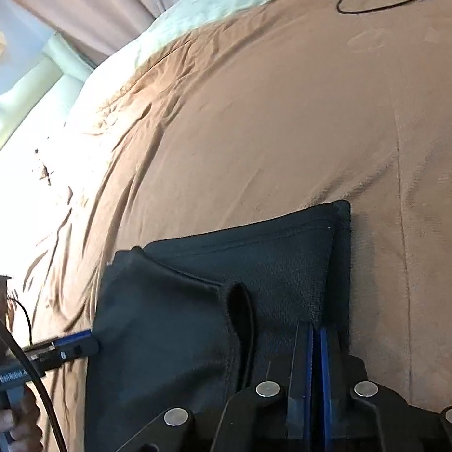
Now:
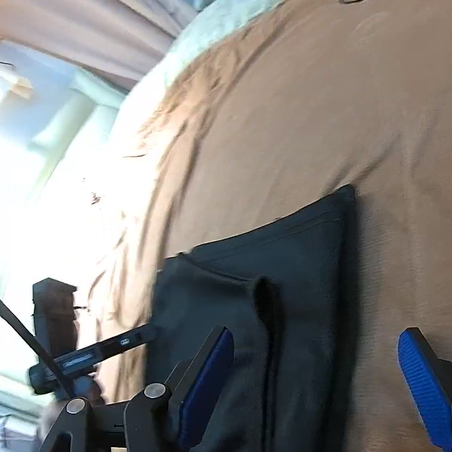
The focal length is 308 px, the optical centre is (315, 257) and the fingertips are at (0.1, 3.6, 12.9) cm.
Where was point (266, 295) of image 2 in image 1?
[242, 302]
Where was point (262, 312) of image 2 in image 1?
[234, 321]
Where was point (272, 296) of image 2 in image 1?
[248, 304]
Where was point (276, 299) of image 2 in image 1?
[252, 309]
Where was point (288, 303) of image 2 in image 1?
[264, 314]
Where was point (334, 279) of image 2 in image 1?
[319, 295]
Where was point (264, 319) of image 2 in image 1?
[237, 329]
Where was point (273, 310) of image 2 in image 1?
[249, 319]
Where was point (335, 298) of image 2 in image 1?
[320, 315]
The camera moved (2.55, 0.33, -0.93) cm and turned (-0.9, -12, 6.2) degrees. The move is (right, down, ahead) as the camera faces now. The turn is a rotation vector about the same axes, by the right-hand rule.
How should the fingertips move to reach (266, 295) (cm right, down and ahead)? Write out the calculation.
In image 1: (242, 302)
Lens distortion: small
Corrected for the turn = (242, 302) rotated by (0.9, 12, -6.2) degrees = (313, 300)
Disparity in x = 313 - 266 = 47 px
Pixels from centre = 313 - 315 = -2 px
Depth = (focal length * move right - pixels from centre * move ahead) / disparity = (308 * 2.55 - (-2) * (-0.93)) / 47 = (785.4 - 1.86) / 47 = 783.54 / 47 = 16.7 cm
Right of the camera = (x - centre x) * depth / focal length = (266 - 315) * 16.7 / 308 = -2.7 cm
Down from the camera = (y - centre y) * depth / focal length = (295 - 257) * 16.7 / 308 = 2.1 cm
From the fingertips = (right, down, depth) - fingertips = (-2.7, 2.1, 16.7) - (0.1, 3.6, 12.9) = (-2.8, -1.5, 3.8) cm
If I closed now, would that point be between the fingertips? no
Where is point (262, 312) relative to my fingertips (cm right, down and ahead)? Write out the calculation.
In image 1: (234, 321)
Lens distortion: small
Corrected for the turn = (234, 321) rotated by (0.9, 12, -6.2) degrees = (307, 319)
Disparity in x = 307 - 262 = 45 px
Pixels from centre = 307 - 315 = -8 px
Depth = (focal length * move right - pixels from centre * move ahead) / disparity = (308 * 2.55 - (-8) * (-0.93)) / 45 = (785.4 - 7.44) / 45 = 777.96 / 45 = 17.3 cm
Right of the camera = (x - centre x) * depth / focal length = (262 - 315) * 17.3 / 308 = -3.0 cm
Down from the camera = (y - centre y) * depth / focal length = (312 - 257) * 17.3 / 308 = 3.1 cm
From the fingertips = (right, down, depth) - fingertips = (-3.0, 3.1, 17.3) - (0.1, 3.6, 12.9) = (-3.1, -0.5, 4.4) cm
If I closed now, would that point be between the fingertips? no
